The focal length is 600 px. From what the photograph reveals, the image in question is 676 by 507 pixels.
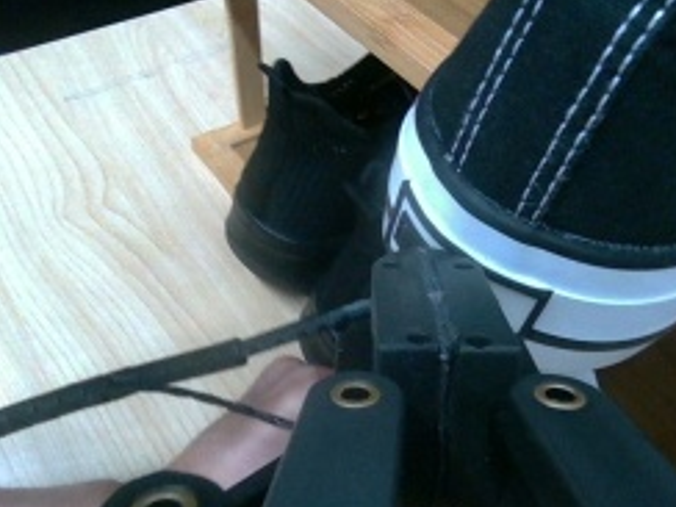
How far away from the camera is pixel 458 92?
14.5cm

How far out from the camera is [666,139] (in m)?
0.117

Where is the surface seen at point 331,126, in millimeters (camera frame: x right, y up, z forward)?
(-3, 59, 280)

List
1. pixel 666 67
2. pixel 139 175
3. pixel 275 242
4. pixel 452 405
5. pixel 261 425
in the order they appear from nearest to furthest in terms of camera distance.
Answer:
pixel 452 405 → pixel 666 67 → pixel 261 425 → pixel 275 242 → pixel 139 175

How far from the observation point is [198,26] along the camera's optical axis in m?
0.540

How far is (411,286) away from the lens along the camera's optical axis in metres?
0.096

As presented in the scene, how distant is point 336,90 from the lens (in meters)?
0.324

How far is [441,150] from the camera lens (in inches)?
5.90

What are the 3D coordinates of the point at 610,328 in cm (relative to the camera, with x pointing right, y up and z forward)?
(6.5, -1.8, 14.0)

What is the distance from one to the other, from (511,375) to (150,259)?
328mm

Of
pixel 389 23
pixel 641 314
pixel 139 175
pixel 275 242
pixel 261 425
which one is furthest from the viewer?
pixel 139 175

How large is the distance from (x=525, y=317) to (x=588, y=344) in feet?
0.058

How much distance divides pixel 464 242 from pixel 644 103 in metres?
0.049

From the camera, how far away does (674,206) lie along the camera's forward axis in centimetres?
12.3

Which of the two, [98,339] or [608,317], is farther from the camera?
[98,339]

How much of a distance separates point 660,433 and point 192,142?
348mm

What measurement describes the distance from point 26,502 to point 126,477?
8.6 cm

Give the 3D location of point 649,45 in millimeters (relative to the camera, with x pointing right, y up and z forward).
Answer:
(58, 39, 111)

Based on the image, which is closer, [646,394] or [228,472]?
[228,472]

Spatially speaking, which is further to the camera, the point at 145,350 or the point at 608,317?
the point at 145,350

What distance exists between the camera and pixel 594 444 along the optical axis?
0.062m

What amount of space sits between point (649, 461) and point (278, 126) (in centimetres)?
24.8

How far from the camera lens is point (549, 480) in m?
0.061
